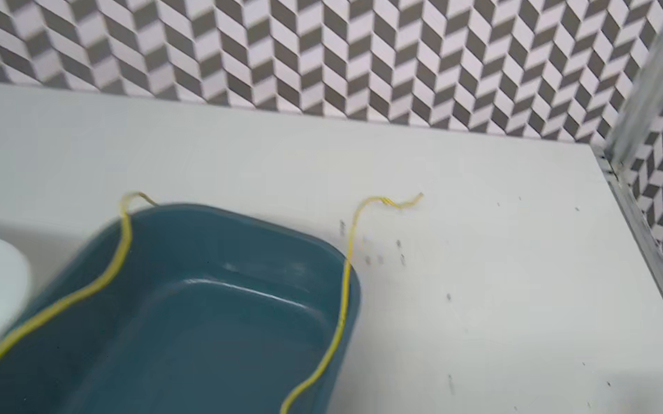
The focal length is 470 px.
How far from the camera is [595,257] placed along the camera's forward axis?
0.442 meters

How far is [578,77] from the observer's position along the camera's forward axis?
53.2 centimetres

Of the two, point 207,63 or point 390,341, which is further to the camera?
point 207,63

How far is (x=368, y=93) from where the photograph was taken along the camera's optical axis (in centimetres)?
58.7

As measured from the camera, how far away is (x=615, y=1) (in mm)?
473

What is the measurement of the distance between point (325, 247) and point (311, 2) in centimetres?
29.1

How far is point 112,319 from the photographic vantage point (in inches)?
14.31

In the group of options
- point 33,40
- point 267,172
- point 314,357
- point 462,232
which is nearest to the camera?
point 314,357

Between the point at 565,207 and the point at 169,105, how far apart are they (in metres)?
0.480

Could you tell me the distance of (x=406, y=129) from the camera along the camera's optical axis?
23.81 inches

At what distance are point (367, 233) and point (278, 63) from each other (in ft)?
0.742

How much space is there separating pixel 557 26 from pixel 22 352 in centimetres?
54.1

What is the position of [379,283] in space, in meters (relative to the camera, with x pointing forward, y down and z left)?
(0.424, 0.066, -0.047)

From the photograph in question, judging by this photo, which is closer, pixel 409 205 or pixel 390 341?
pixel 390 341

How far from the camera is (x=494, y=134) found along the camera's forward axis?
1.971 ft

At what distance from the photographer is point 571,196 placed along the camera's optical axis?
517mm

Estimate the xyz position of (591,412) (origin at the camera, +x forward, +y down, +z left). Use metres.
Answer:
(0.317, 0.151, -0.201)
